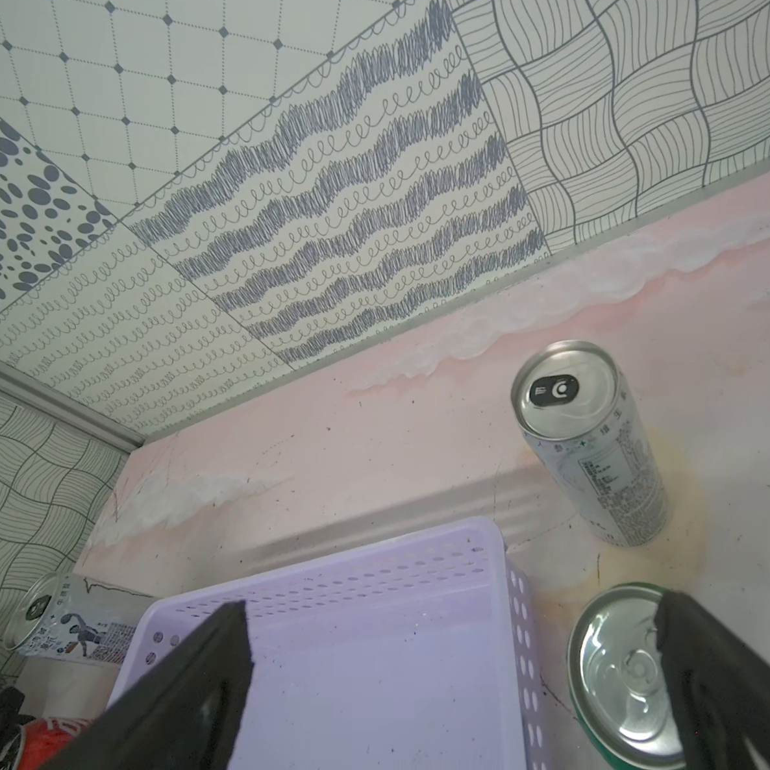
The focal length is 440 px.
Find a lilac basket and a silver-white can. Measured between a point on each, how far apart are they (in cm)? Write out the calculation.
Lilac basket: at (388, 630), depth ≈ 34.6 cm
Silver-white can: at (574, 406), depth ≈ 20.6 cm
Offset in the image plane ≈ 20.7 cm
Depth offset = 34.6 - 20.6 = 14.0 cm
Straight-line distance = sqrt(offset in the image plane^2 + depth offset^2) = sqrt(20.7^2 + 14.0^2) = 25.0 cm
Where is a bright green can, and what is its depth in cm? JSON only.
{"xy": [618, 690], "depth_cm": 16.5}
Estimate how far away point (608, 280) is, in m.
0.436
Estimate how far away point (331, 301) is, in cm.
57.7
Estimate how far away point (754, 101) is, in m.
0.407
